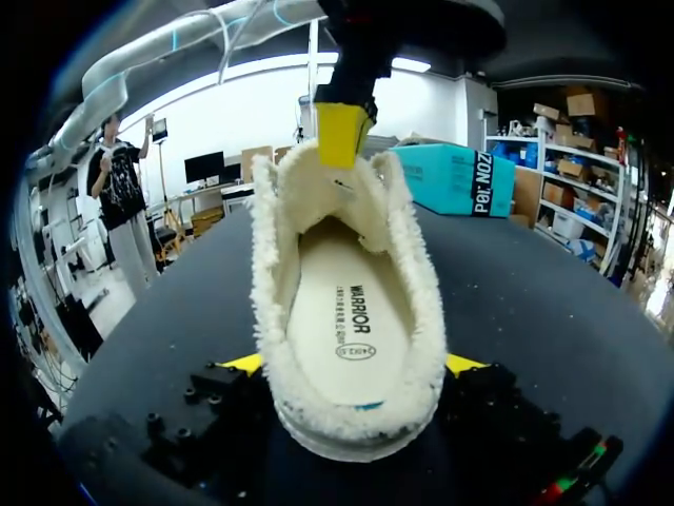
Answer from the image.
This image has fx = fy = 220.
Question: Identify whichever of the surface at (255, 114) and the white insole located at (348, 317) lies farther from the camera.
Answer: surface at (255, 114)

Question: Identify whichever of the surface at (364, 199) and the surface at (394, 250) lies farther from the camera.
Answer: surface at (364, 199)

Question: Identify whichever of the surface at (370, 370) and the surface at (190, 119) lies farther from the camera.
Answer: surface at (190, 119)

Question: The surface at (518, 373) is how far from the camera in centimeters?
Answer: 9.5

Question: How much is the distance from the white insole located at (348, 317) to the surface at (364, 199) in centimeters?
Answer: 6.6

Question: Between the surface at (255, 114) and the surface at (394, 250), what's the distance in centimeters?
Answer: 347.9

